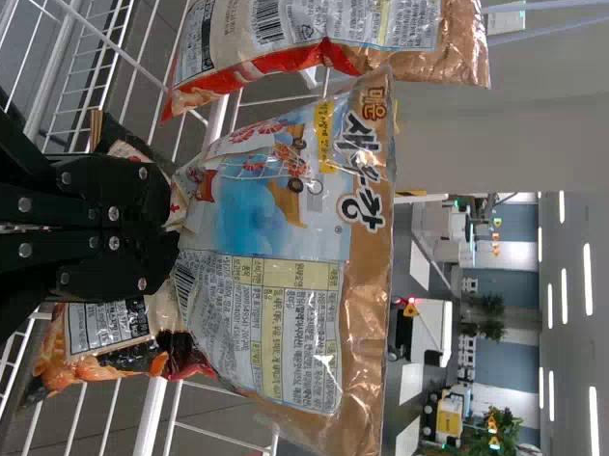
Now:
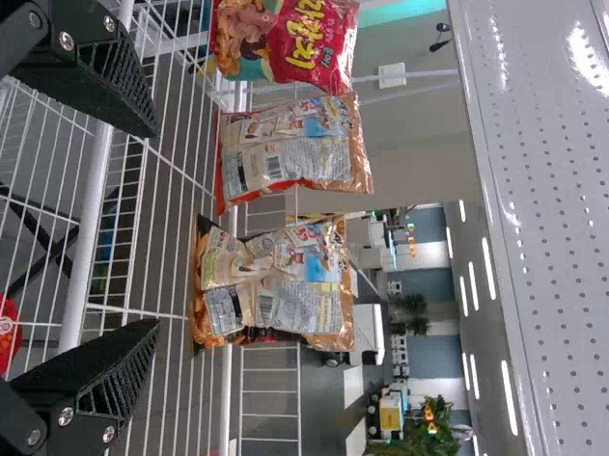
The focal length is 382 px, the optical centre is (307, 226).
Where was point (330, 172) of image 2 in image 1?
[392, 30]
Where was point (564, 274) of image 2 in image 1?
out of view
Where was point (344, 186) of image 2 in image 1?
[420, 67]
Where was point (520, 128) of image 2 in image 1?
out of view
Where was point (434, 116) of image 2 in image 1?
[561, 69]
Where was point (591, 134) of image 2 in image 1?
out of view
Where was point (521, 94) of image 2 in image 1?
out of view
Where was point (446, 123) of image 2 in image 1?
[577, 79]
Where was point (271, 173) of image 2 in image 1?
[261, 27]
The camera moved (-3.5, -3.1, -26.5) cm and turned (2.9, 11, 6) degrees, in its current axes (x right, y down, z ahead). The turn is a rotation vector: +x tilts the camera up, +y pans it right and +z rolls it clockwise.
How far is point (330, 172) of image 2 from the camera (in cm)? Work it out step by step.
Same point in image 1: (392, 30)
Lens distortion: small
Without the rotation = (392, 30) rotated by (-2.9, -11, -6) degrees = (297, 53)
Disparity in y = 53 - 172 = -119 px
Pixels from centre = 53 - 226 = -173 px
Depth = (focal length · move down - pixels from centre · move ahead) / disparity = (382 · (-3.1) - (-173) · (-26.5)) / (-119) = (-1184.2 - 4584.5) / (-119) = -5768.7 / (-119) = 48.5 cm
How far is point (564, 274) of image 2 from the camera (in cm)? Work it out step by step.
Same point in image 1: out of view, so can't triangulate
Estimated depth ≈ 42.6 cm
